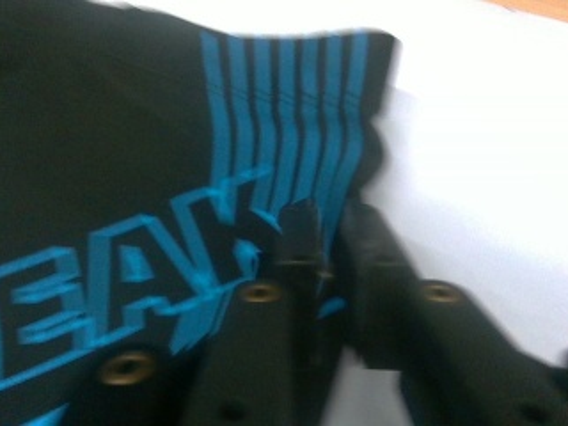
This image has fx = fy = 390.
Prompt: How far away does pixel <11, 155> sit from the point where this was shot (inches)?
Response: Roughly 5.0in from the viewpoint.

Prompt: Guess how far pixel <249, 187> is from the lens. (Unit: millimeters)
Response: The depth is 119mm.

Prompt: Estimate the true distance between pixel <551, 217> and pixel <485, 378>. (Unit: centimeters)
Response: About 10.8cm, straight-line.

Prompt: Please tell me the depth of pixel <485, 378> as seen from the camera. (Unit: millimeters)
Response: About 52mm.

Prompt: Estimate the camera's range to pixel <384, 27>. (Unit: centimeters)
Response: Estimated at 18.1cm.

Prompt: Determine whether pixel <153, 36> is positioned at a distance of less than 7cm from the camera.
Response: no

